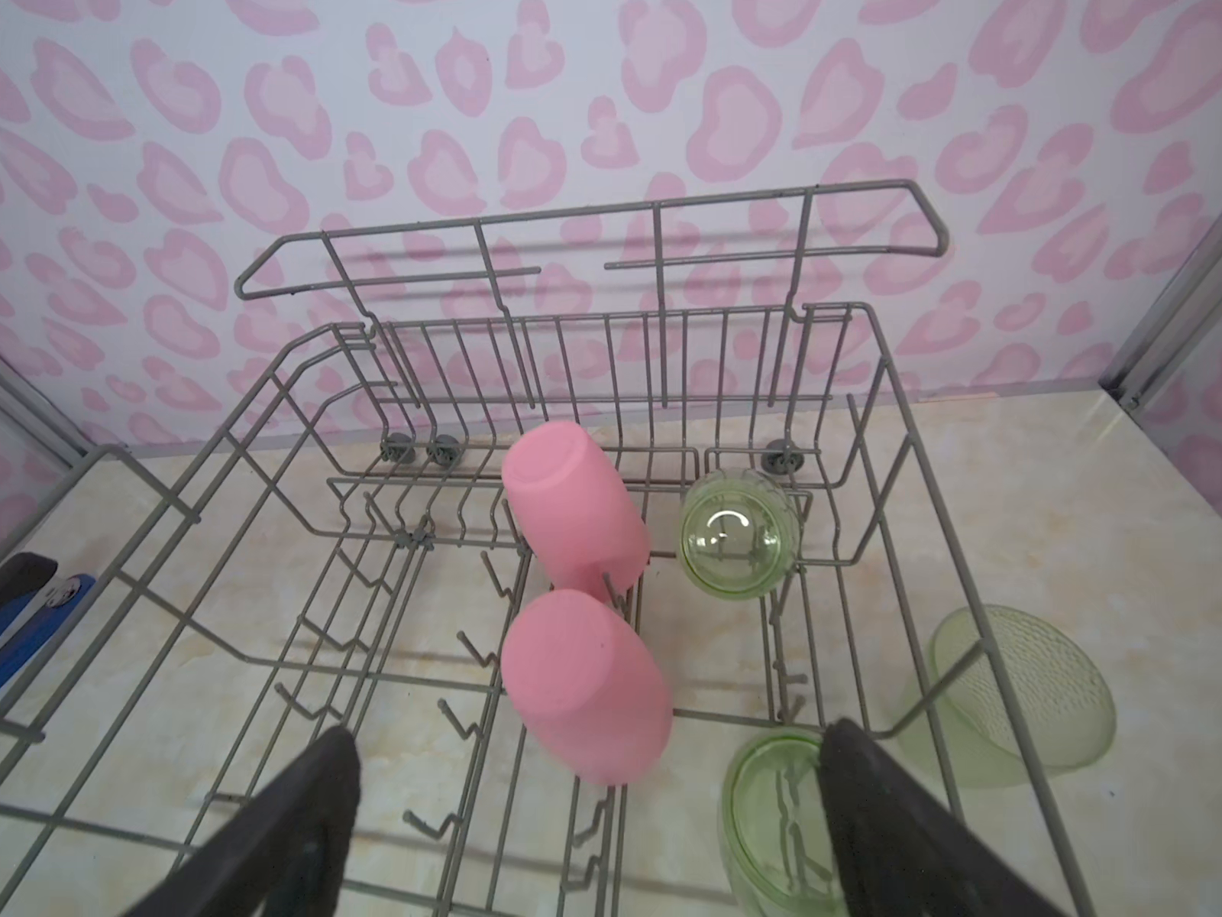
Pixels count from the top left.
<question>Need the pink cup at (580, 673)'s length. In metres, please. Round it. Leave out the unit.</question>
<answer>0.11</answer>
